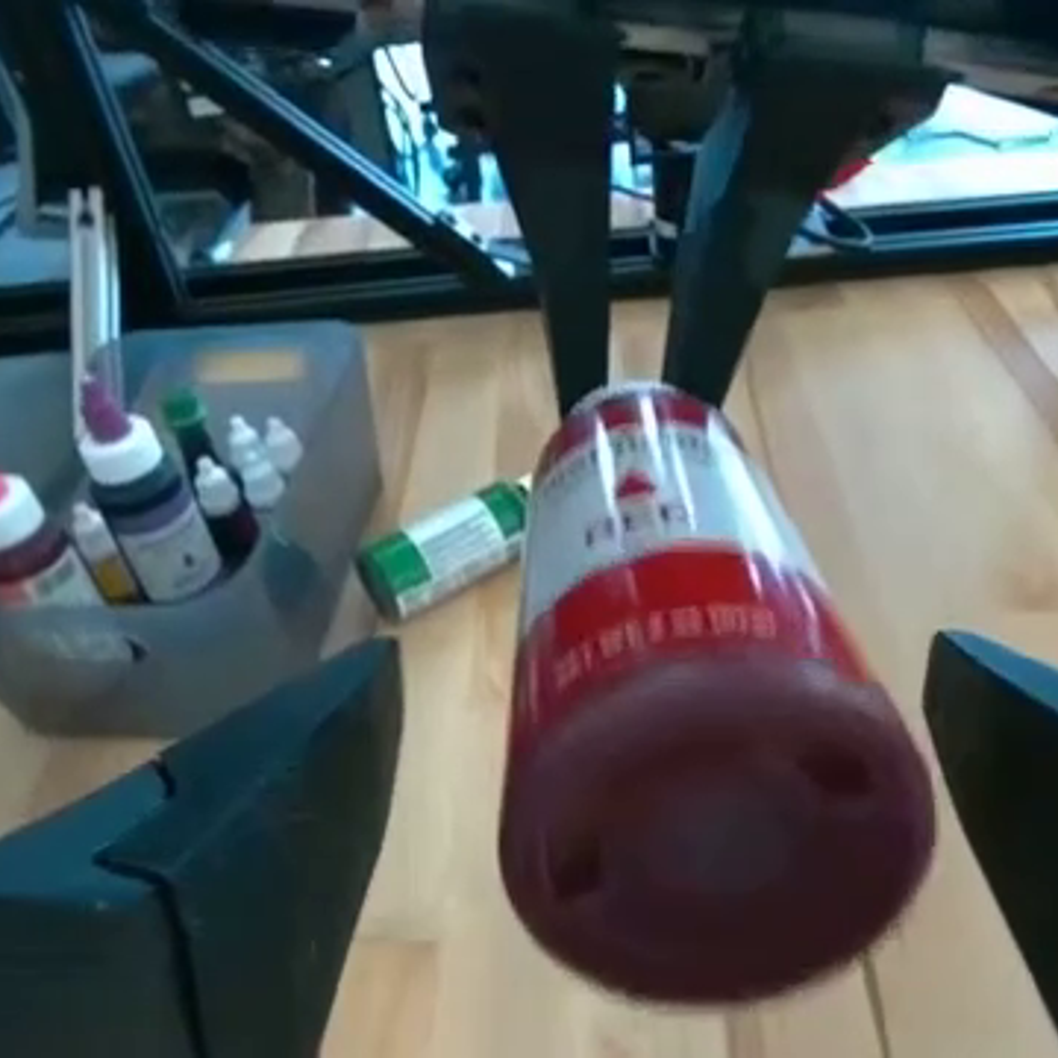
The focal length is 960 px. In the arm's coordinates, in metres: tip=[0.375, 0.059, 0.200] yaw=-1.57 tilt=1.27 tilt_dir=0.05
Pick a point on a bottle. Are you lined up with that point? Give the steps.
Bottle: at (674, 706)
Where the gripper would land, going straight down: below the picture
Offset right in the picture ≈ 0.000 m
Offset up in the picture ≈ -0.027 m, after correcting for the viewing angle (in raw pixels, the point is above the landing spot)
Picture right, in the arm's axes = (cos(yaw), sin(yaw)) = (cos(-1.57), sin(-1.57)) = (0.001, -1.000)
Picture up, in the arm's axes = (-sin(yaw), cos(yaw)) = (1.000, 0.001)
Move = offset right × picture right + offset up × picture up = 0.000 × (0.001, -1.000) + (-0.027) × (1.000, 0.001) = (-0.027, 0.000) m
New position = tip + move = (0.375, 0.059) + (-0.027, 0.000) = (0.348, 0.059) m
Distance to move = √((-0.027)² + 0.000²) = 0.027 m
Lined up (within 0.02 m)? 0.027 ≥ 0.02, so no
